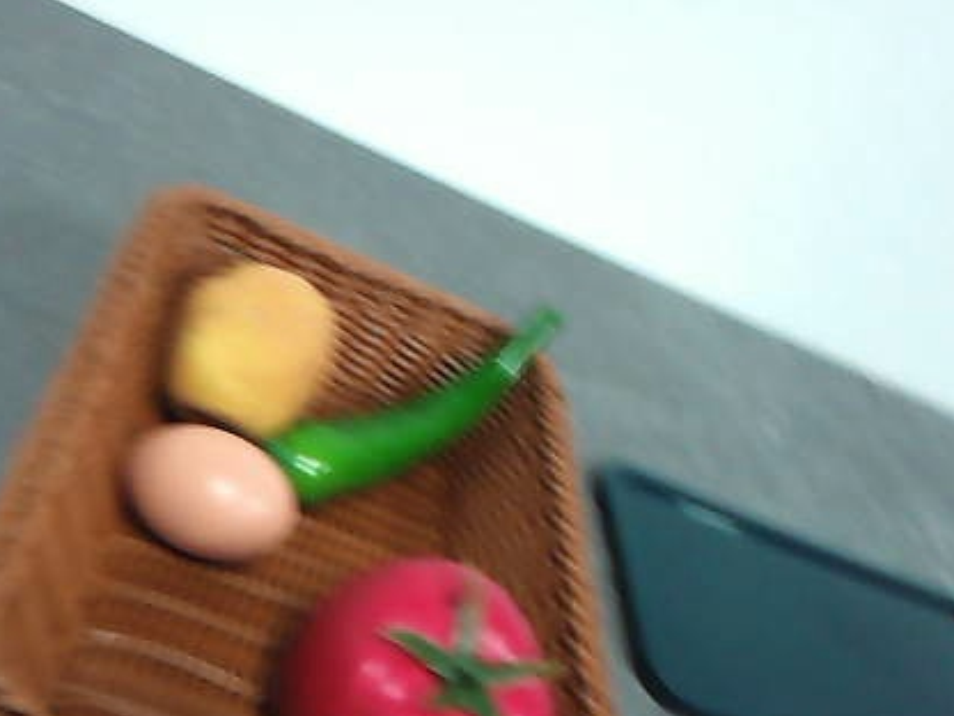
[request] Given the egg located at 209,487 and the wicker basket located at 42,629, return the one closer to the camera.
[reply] The wicker basket.
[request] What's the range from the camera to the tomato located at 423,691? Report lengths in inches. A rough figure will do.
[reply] 11 in.
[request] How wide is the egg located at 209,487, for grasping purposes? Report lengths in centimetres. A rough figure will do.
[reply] 4 cm.
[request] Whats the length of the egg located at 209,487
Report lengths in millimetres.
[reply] 60 mm.
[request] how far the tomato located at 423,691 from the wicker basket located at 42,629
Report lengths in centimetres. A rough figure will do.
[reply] 11 cm.
